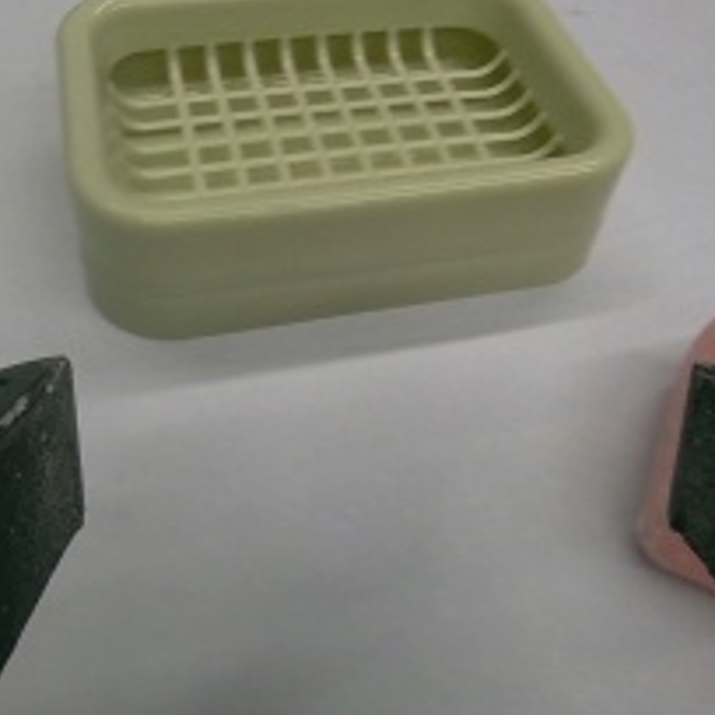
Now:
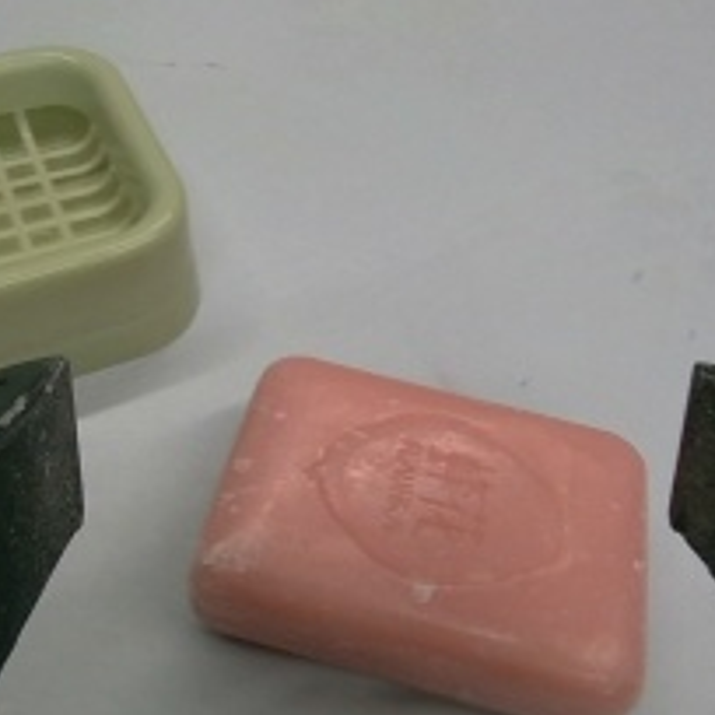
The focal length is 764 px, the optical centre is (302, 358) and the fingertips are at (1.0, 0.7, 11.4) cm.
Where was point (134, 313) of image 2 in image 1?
[542, 242]
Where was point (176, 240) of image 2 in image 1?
[610, 176]
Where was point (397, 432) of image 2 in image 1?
out of view
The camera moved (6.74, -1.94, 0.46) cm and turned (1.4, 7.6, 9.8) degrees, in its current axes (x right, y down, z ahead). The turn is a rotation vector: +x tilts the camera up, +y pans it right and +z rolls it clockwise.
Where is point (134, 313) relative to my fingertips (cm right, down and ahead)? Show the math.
Match in image 1: (542, 242)
Lens distortion: small
Without the rotation = (542, 242) rotated by (-1.4, -7.6, -9.8) degrees = (414, 235)
Shift in x = 414 - 134 = 280 px
Pixels from centre = 414 - 302 = 112 px
Depth = (focal length × move right - pixels from centre × move ahead) / shift = (764 × 6.74 - 112 × 0.46) / 280 = (5149.36 - 51.52) / 280 = 5097.84 / 280 = 18.2 cm
Right of the camera = (x - centre x) × depth / focal length = (134 - 302) × 18.2 / 764 = -4.0 cm
Down from the camera = (y - centre y) × depth / focal length = (313 - 358) × 18.2 / 764 = -1.1 cm
Offset = (right, down, depth) - fingertips = (-4.0, -1.1, 18.2) - (1.0, 0.7, 11.4) = (-5.0, -1.8, 6.8) cm
Would the fingertips close on that exact spot? no
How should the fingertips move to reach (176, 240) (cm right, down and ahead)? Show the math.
Match in image 1: (610, 176)
Lens distortion: small
Without the rotation = (610, 176) rotated by (-1.4, -7.6, -9.8) degrees = (465, 163)
Shift in x = 465 - 176 = 289 px
Pixels from centre = 465 - 302 = 163 px
Depth = (focal length × move right - pixels from centre × move ahead) / shift = (764 × 6.74 - 163 × 0.46) / 289 = (5149.36 - 74.98) / 289 = 5074.38 / 289 = 17.6 cm
Right of the camera = (x - centre x) × depth / focal length = (176 - 302) × 17.6 / 764 = -2.9 cm
Down from the camera = (y - centre y) × depth / focal length = (240 - 358) × 17.6 / 764 = -2.7 cm
Offset = (right, down, depth) - fingertips = (-2.9, -2.7, 17.6) - (1.0, 0.7, 11.4) = (-3.9, -3.4, 6.2) cm
Would the fingertips close on that exact spot? no
